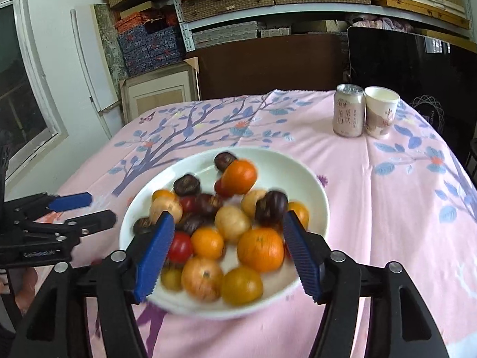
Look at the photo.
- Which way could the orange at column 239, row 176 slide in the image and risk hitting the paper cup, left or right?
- right
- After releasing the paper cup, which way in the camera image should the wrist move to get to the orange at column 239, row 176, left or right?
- left
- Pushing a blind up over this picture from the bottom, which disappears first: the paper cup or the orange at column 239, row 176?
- the orange
